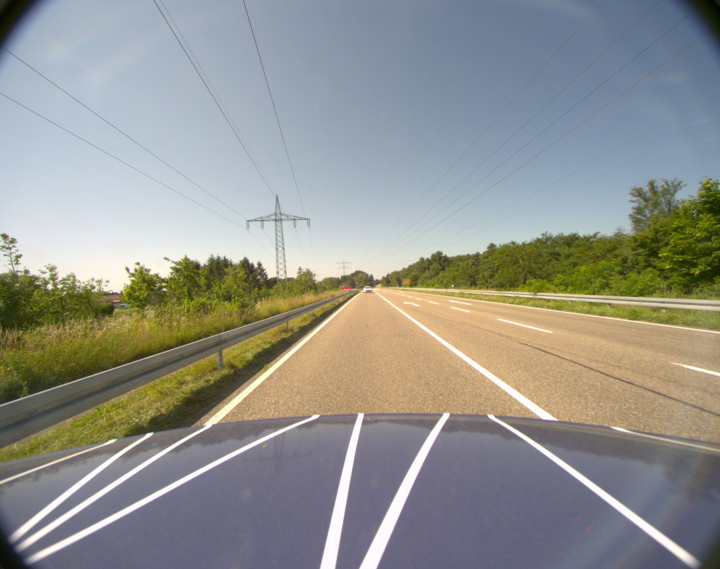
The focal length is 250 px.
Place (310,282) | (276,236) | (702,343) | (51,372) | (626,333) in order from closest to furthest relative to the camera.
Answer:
(51,372)
(702,343)
(626,333)
(310,282)
(276,236)

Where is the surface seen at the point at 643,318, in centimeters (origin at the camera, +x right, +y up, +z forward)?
(980, -109, 879)

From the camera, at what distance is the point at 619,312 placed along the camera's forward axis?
384 inches

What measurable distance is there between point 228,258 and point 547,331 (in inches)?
3113

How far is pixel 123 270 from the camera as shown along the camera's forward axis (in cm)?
1779

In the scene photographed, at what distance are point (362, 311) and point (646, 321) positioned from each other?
12.5 m

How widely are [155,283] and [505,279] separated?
33.1 meters

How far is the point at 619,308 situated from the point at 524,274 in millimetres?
15564

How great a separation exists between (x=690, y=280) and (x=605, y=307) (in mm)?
5411

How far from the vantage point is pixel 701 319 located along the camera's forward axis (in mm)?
7563

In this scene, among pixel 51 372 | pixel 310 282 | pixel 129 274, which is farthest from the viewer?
pixel 310 282

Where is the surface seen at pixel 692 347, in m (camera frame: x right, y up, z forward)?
(7.56, -1.37, 5.79)

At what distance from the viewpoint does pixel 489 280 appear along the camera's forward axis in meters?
35.9

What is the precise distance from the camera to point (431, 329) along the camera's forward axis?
362 inches

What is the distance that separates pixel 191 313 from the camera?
999cm

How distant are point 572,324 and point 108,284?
2290 cm

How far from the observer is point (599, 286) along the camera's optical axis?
15751 millimetres

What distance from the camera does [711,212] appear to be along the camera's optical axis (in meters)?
11.9

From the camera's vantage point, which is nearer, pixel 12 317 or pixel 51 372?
pixel 51 372

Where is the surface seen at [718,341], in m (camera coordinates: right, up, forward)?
(8.84, -1.34, 6.27)

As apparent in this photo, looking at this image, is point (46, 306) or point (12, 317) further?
point (46, 306)

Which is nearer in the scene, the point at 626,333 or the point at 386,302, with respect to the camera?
the point at 626,333

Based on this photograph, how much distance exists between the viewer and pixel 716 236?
11.3m
